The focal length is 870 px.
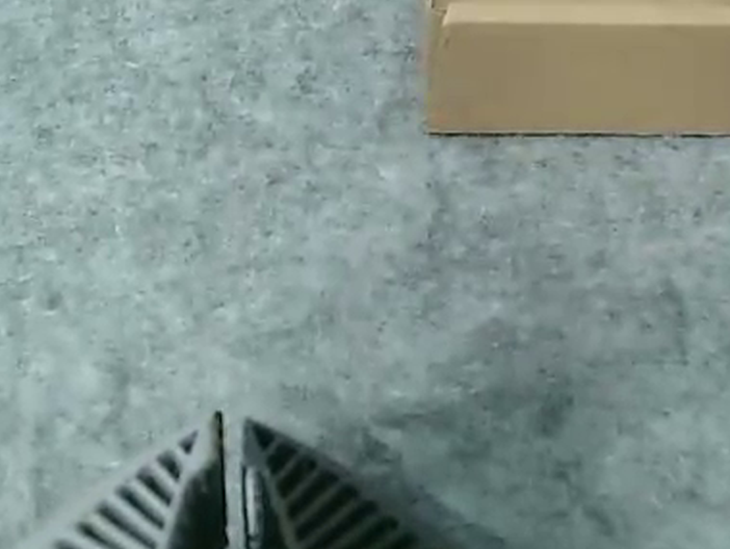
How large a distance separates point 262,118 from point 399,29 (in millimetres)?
45

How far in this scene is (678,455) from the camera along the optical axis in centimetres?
17.6

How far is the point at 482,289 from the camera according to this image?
0.626 ft

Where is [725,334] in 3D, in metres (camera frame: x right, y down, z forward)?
(0.076, 0.013, 0.188)

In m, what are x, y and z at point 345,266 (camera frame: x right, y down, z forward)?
(-0.004, -0.002, 0.194)

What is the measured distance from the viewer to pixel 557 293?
0.191 meters

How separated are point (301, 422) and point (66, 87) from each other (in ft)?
0.359

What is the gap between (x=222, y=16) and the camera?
236mm

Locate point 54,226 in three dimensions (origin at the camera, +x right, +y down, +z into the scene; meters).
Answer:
(-0.072, -0.011, 0.199)

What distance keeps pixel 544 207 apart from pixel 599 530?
2.91 inches

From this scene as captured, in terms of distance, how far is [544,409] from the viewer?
17.9 centimetres

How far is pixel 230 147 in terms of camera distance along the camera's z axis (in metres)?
0.212

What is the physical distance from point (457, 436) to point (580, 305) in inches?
1.58

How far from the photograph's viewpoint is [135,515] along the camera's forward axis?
0.337 ft

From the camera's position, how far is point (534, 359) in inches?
7.21

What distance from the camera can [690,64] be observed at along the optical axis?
0.669ft

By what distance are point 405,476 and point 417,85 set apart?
0.101 meters
